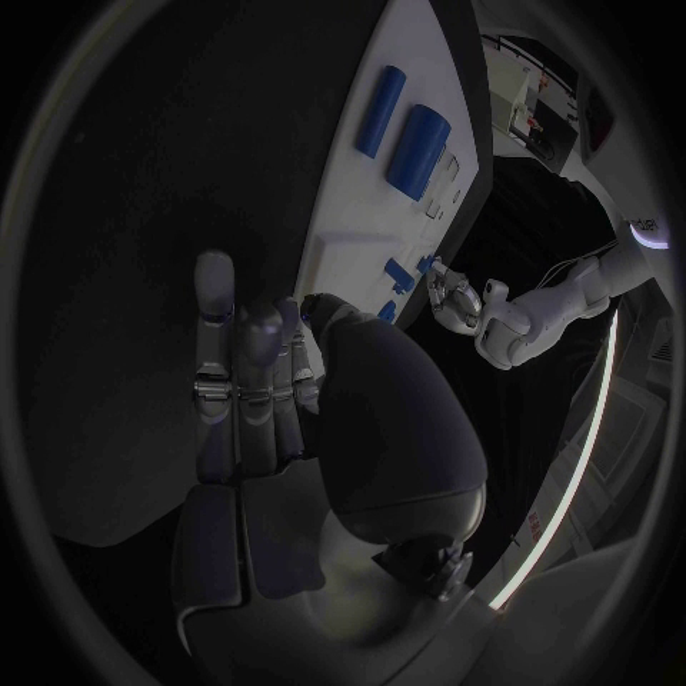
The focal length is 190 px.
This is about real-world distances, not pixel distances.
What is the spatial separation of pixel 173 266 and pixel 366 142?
0.124 metres

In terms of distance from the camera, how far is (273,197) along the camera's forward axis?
0.096m

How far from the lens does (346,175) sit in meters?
0.112

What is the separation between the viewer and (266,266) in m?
0.124

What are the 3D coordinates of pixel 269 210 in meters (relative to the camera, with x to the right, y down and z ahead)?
(-0.040, -0.062, 0.100)

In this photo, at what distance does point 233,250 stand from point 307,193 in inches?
2.16

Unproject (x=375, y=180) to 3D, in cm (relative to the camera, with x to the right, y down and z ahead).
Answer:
(3.0, -10.4, 13.2)

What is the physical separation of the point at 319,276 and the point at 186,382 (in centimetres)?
12.8

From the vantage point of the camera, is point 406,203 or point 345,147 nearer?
point 345,147

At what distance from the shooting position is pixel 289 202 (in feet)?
0.344

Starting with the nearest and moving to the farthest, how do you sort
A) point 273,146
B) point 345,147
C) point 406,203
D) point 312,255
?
point 273,146, point 345,147, point 312,255, point 406,203

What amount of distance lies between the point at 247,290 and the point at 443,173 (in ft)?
0.727

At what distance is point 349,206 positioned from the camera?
0.440 ft

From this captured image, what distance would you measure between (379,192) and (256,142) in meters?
0.110

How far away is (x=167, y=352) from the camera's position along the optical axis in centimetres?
9.9

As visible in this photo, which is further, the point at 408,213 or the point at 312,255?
the point at 408,213

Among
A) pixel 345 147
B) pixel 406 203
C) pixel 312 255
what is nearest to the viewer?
pixel 345 147

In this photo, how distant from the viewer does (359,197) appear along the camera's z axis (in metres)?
0.134

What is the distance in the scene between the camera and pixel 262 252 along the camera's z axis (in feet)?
0.375

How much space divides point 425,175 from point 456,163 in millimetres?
107

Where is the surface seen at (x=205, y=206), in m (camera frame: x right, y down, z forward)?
(-0.064, -0.053, 0.072)

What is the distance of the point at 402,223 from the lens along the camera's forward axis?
20.7 cm

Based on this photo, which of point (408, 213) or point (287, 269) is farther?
point (408, 213)
